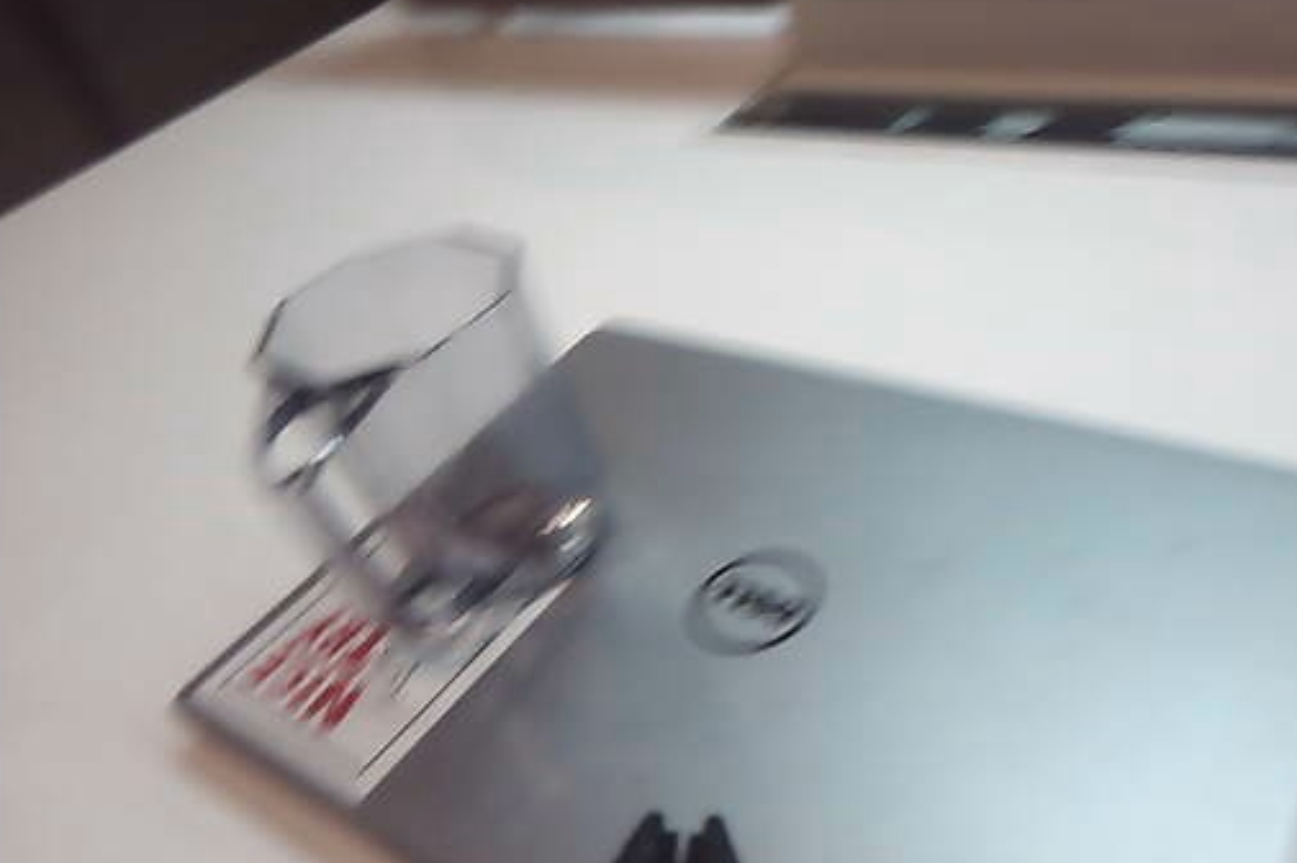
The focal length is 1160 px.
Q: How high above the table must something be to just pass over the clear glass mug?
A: 12.4 centimeters
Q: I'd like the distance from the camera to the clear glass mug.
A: 32.6 centimeters
